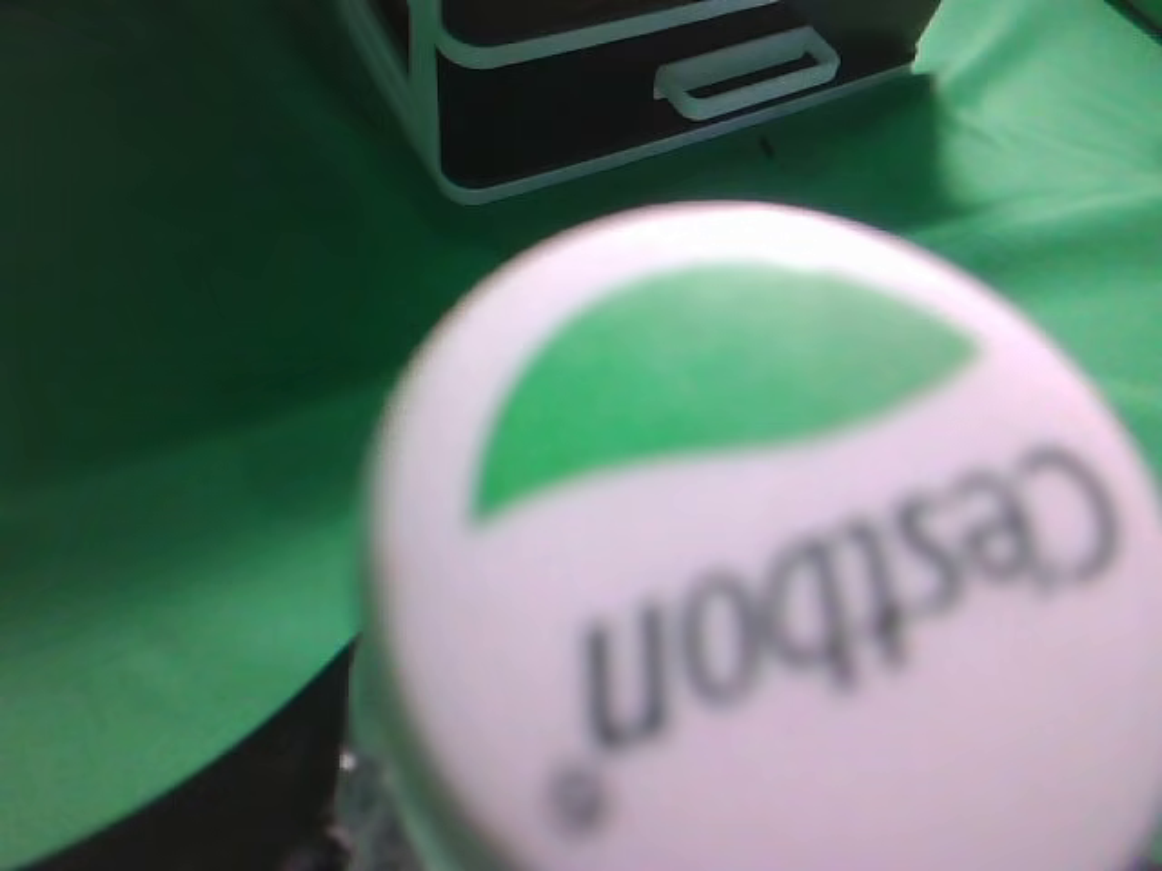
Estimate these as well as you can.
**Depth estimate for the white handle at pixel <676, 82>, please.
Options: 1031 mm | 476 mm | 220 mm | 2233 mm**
476 mm

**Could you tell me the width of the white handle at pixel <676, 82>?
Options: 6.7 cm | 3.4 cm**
3.4 cm

